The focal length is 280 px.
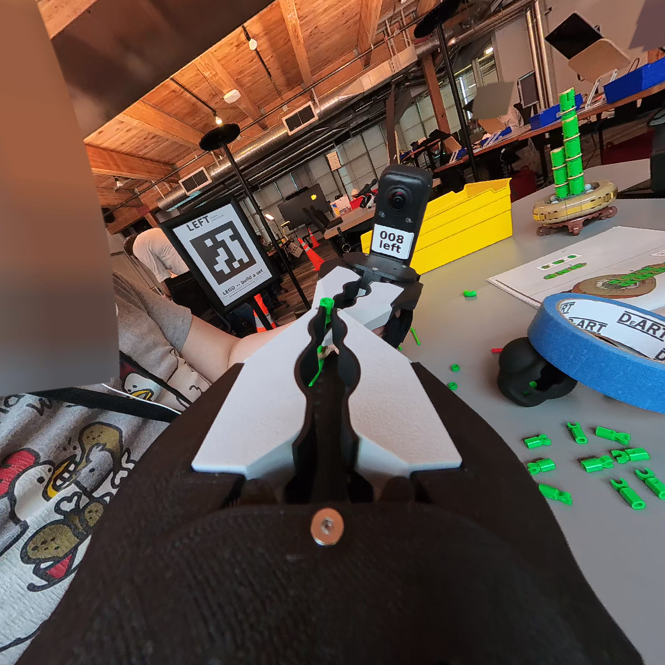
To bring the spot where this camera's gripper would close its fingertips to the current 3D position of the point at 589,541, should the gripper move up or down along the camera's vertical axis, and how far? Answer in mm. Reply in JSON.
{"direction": "down", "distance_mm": 116}

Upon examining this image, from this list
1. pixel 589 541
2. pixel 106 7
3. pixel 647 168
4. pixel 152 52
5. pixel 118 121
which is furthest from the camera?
pixel 118 121

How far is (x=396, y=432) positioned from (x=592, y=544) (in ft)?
0.491

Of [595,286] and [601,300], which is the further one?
[595,286]

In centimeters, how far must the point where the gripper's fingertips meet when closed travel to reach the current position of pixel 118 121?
580.3

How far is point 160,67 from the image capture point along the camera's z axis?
8.498ft

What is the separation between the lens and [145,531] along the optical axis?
2.09 inches

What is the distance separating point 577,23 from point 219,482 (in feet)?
9.146

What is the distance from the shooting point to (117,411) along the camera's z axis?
0.862ft

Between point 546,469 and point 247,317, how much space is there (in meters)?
1.863

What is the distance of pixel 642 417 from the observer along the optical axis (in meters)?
0.174

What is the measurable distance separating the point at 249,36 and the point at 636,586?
18.059ft

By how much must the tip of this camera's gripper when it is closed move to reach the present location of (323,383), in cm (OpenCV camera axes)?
(-0.9, 7.4, 18.1)

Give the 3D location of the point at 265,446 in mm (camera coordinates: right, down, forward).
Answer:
(-16, 28, 68)

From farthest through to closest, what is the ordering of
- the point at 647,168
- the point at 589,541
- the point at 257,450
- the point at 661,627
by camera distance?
the point at 647,168 → the point at 589,541 → the point at 661,627 → the point at 257,450

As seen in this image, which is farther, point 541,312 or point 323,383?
point 323,383

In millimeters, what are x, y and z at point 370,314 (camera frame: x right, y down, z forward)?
(26, -12, 191)

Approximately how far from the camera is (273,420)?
0.246ft

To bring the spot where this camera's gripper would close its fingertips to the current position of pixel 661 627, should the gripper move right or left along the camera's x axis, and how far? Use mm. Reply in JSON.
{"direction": "right", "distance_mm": 130}

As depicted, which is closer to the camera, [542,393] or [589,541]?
[589,541]

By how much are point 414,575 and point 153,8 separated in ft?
12.472

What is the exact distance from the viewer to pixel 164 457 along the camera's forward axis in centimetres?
6.6

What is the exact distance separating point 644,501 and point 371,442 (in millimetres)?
175

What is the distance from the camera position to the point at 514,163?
362.1cm

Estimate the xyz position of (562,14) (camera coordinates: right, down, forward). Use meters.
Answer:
(3.810, -5.269, 4.626)

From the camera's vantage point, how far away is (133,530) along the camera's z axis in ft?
0.175

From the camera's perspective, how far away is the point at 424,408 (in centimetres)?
7.8
